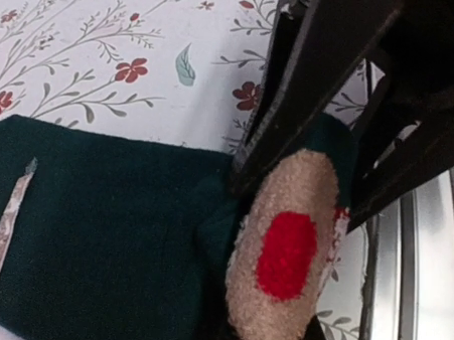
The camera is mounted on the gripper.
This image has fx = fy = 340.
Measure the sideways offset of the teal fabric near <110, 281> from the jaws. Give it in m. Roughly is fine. I'd say 0.05 meters left.
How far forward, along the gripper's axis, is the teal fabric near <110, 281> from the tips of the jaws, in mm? Still 6 millimeters.
